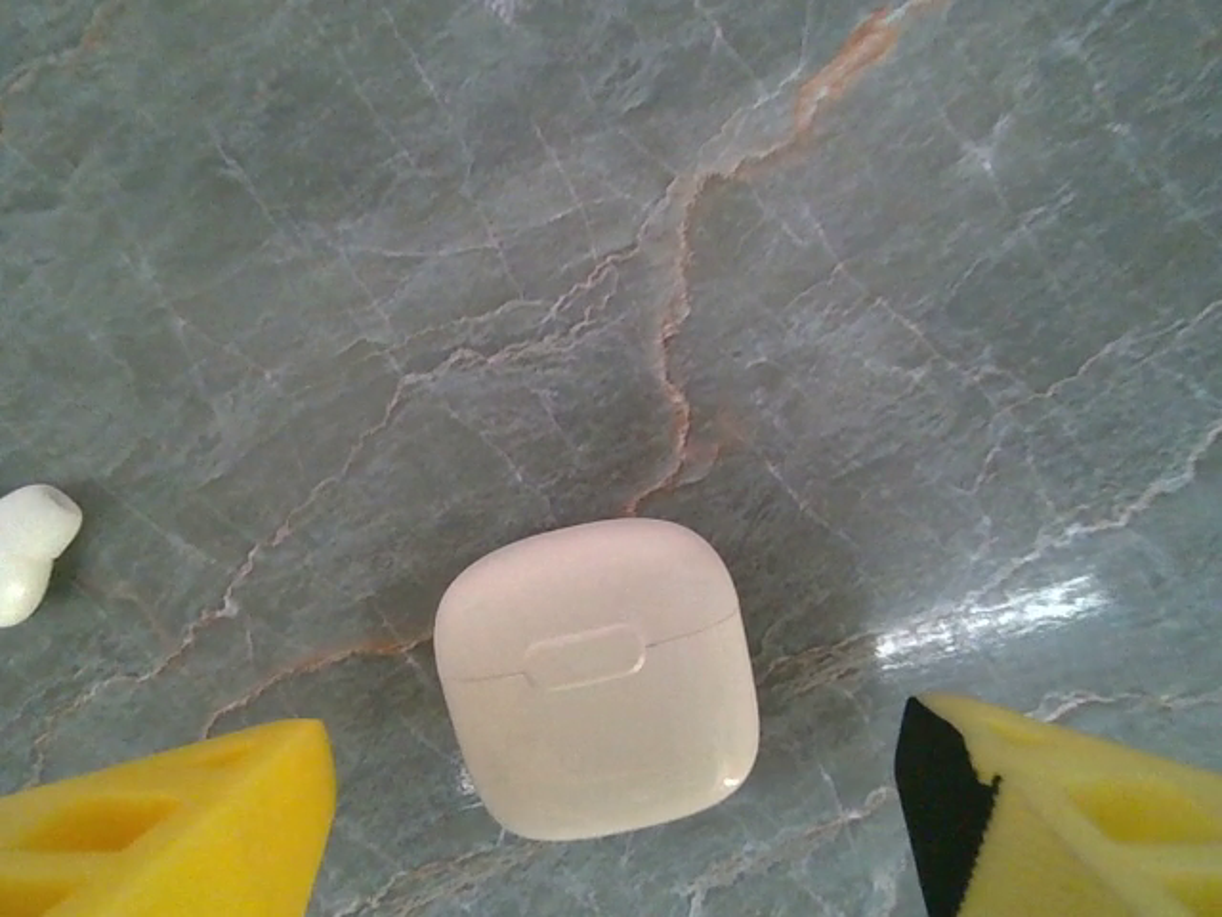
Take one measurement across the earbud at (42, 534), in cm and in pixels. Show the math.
Actual span ≈ 1.9 cm
Edges: (42, 484), (42, 598)
Apparent span = 598 − 484 = 114 px
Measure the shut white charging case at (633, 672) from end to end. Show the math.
Actual span ≈ 4.4 cm
Edges: (450, 709), (748, 649)
Apparent span = √((748 − 450)² + (709 − 649)²) = 304 px
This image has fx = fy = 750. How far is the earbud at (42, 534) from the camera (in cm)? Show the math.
Distance = focal length × actual span ÷ apparent span = 750 × 1.9 ÷ 114 = 12.5 cm
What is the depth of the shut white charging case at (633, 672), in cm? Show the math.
Distance = focal length × actual span ÷ apparent span = 750 × 4.4 ÷ 304 = 10.9 cm
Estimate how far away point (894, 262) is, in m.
0.119
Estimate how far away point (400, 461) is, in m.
0.123
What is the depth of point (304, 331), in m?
0.122
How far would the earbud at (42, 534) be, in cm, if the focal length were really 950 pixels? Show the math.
Distance = focal length × actual span ÷ apparent span = 950 × 1.9 ÷ 114 = 15.8 cm
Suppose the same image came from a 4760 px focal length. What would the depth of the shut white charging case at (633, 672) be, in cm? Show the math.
Distance = focal length × actual span ÷ apparent span = 4760 × 4.4 ÷ 304 = 68.9 cm
